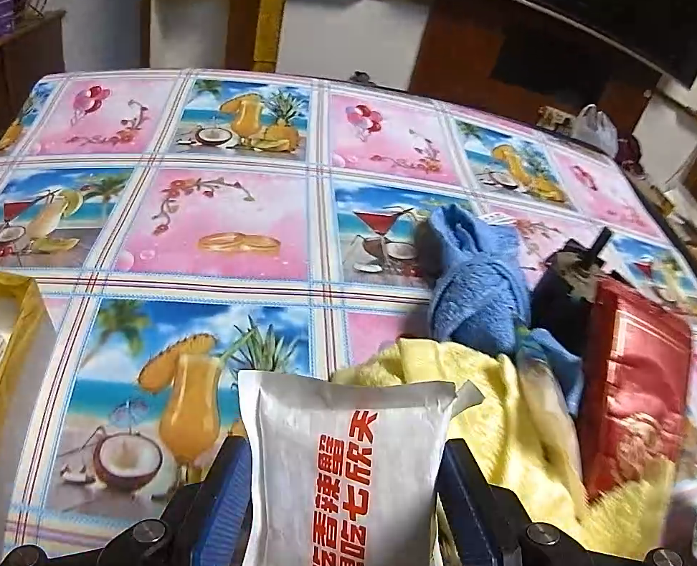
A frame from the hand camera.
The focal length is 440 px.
> Tell me the distance from the viewpoint to the table at column 242, row 219.
A) 185 millimetres B) 301 millimetres C) 799 millimetres D) 490 millimetres
B
> Tell me the distance from the viewpoint to the blue cloth at column 475, row 291.
A) 342 millimetres B) 221 millimetres
B
> Tell me the distance from the viewpoint to the yellow cloth at column 507, row 420.
A) 148 millimetres B) 74 millimetres
A
> Tell me the distance from the viewpoint to pixel column 120, row 470.
A) 163 millimetres B) 109 millimetres
A
> Tell me the distance from the viewpoint to pixel column 328, row 62.
A) 2034 millimetres B) 1406 millimetres
B
> Tell me the distance from the viewpoint to the yellow-rimmed tray at column 30, row 305.
A) 170 millimetres B) 113 millimetres
A
> Can you tell how far pixel column 595, row 478 is from the camera?
A) 78 millimetres B) 164 millimetres C) 345 millimetres D) 726 millimetres
B
> Which sits closer to the camera, pixel column 696, row 410 or the red foil pouch at column 636, row 377, in this frame?
A) the red foil pouch at column 636, row 377 B) pixel column 696, row 410
A
